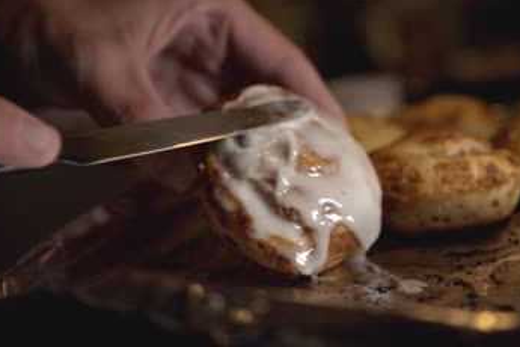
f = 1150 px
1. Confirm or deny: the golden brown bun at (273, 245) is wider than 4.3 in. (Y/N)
N
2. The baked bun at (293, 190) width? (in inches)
2.8 in
